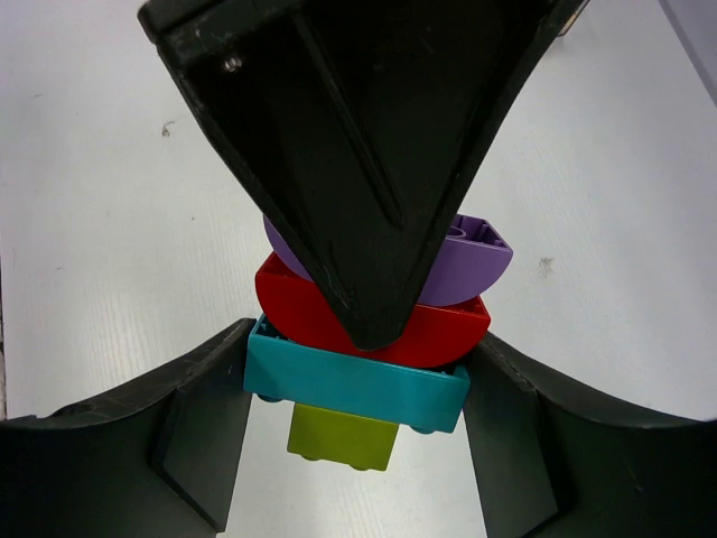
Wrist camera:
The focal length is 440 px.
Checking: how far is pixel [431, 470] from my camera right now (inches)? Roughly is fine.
Approximately 13 in.
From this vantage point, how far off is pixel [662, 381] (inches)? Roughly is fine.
I'd estimate 15 in.
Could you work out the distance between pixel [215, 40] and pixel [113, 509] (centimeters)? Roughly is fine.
Around 7 cm, point to point.
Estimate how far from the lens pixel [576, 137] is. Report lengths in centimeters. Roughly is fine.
It's roughly 43 cm from the lens.
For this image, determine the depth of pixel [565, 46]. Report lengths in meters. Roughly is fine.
It's about 0.47 m away.
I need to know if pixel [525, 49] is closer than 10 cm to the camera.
yes
